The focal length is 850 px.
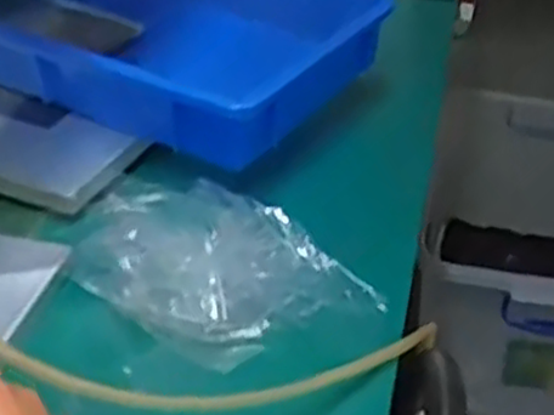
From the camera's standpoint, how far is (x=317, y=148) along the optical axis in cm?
104.1

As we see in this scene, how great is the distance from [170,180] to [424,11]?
1.656ft

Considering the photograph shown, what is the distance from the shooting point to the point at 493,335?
4.444 feet

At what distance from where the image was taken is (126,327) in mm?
612

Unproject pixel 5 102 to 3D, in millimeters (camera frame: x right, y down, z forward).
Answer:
(-254, -99, 823)

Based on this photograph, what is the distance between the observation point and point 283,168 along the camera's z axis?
41.48 inches

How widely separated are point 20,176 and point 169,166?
13.1 cm

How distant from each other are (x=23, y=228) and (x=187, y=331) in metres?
0.189

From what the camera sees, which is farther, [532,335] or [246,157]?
[532,335]

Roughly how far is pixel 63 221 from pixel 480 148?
1347mm

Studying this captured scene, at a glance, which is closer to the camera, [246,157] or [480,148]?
[246,157]

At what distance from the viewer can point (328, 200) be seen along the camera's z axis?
40.79 inches

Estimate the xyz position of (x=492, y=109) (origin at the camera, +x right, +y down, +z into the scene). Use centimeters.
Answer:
(46.8, -21.2, 181.6)

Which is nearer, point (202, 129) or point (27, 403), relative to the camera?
point (27, 403)

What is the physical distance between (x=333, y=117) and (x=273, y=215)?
1.209ft

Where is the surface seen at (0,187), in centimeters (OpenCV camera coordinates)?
(-22.8, -1.7, 73.0)

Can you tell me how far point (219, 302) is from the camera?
1.982ft

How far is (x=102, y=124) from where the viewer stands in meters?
0.791

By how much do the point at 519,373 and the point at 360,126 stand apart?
24.28 inches

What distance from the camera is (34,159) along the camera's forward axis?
0.749 metres

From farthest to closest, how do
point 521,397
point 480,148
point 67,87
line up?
point 480,148
point 521,397
point 67,87

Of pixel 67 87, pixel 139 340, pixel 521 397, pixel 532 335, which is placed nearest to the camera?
pixel 139 340

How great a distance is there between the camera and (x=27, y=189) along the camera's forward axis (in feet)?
2.374
